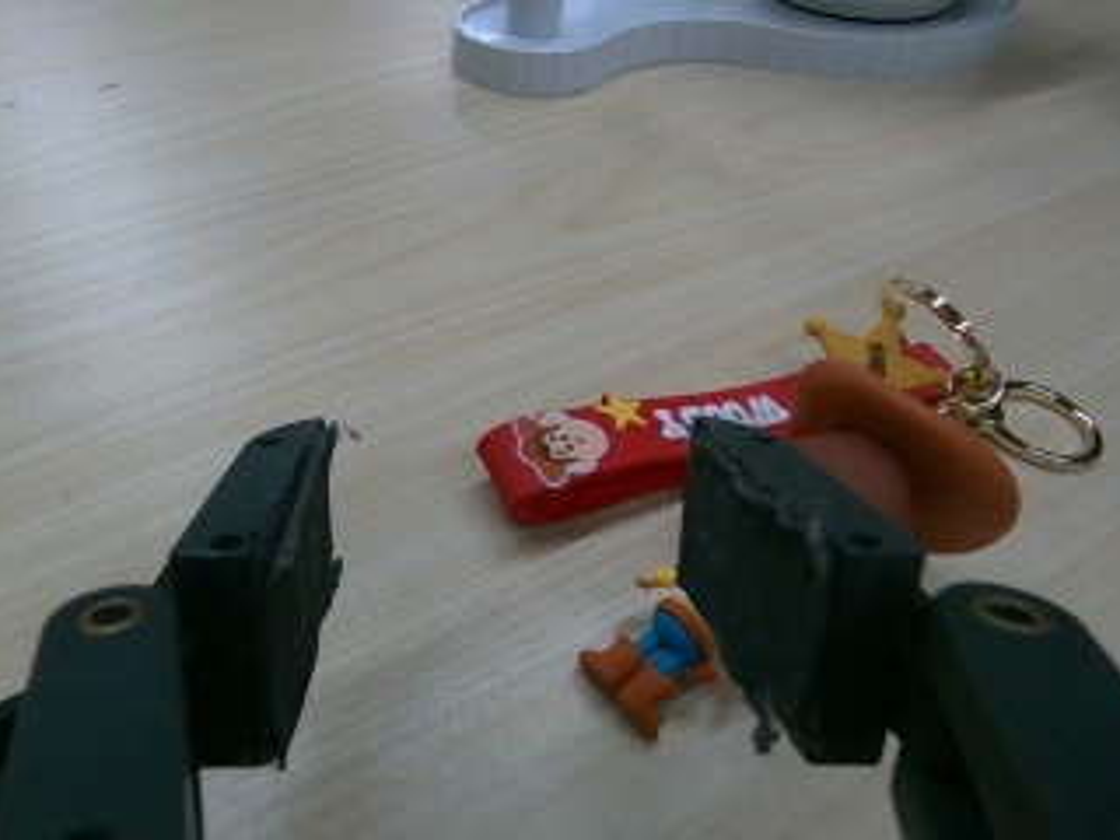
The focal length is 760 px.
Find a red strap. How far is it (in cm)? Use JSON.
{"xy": [579, 460], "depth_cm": 13.6}
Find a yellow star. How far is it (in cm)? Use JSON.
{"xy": [621, 411], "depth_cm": 14.6}
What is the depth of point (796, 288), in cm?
19.3
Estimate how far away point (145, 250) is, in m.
0.201
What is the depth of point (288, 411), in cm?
16.1
